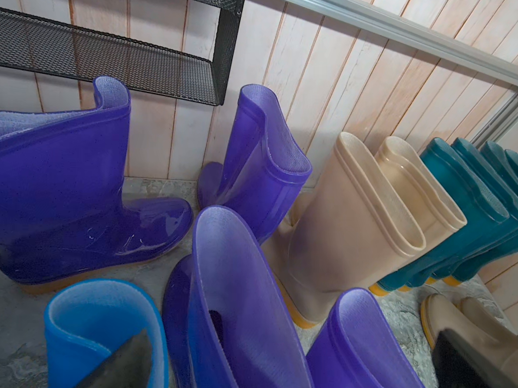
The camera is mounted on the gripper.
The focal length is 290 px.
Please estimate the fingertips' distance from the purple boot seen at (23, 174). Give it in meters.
Approx. 0.266 m
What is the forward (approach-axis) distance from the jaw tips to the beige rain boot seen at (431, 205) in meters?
Approx. 0.247 m
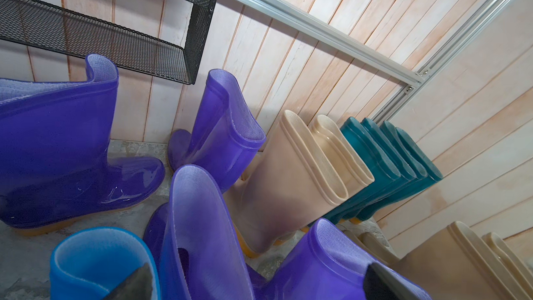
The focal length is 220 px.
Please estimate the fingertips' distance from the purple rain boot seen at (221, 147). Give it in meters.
Approx. 0.230 m
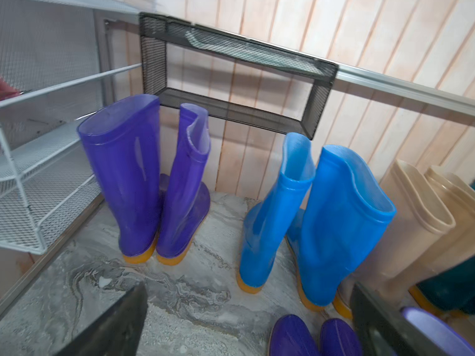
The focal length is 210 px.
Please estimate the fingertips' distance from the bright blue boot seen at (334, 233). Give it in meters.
Approx. 0.255 m
